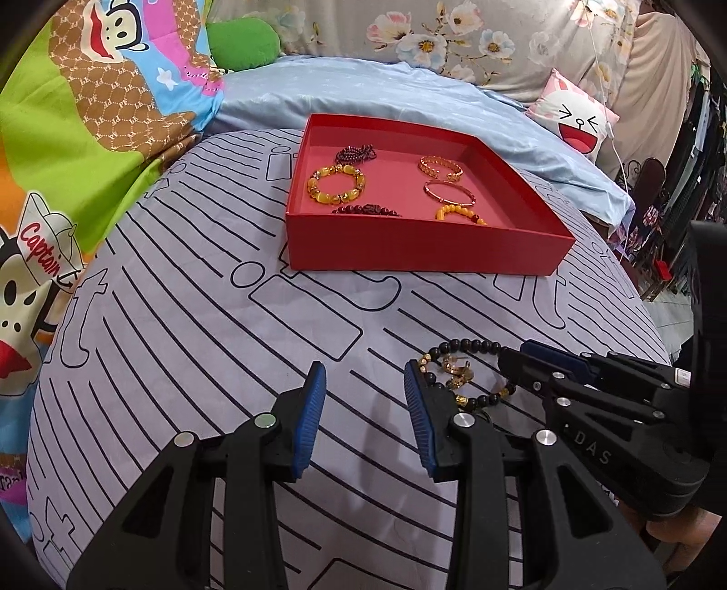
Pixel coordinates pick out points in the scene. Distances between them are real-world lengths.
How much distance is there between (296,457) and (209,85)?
679mm

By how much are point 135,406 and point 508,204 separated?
385 mm

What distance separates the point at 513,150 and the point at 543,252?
426 mm

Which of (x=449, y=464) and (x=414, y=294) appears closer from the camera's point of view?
(x=449, y=464)

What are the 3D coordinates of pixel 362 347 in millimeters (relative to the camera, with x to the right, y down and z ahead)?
(0, 31, 164)

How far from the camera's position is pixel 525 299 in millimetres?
206

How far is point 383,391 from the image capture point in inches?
5.83

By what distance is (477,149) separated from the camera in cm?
33.3

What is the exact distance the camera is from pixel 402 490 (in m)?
0.114

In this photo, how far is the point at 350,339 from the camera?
0.545 feet

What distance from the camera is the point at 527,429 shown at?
5.49 inches

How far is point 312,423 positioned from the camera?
0.090 meters

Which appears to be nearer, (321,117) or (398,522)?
(398,522)

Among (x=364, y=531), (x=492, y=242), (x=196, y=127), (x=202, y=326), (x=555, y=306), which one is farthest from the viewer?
(x=196, y=127)

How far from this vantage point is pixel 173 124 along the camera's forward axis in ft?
0.929

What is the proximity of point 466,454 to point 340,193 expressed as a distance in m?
0.249

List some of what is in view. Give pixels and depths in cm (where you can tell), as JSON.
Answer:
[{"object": "bright cartoon blanket", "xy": [91, 136]}, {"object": "red tray", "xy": [423, 248], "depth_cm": 18.4}, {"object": "light blue quilt", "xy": [400, 91], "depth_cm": 55.0}, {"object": "pink face pillow", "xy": [577, 120]}, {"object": "yellow bead bracelet", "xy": [336, 184]}, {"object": "gold bangle", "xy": [450, 193]}]

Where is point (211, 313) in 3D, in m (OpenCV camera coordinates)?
(-0.098, 0.012, 0.161)
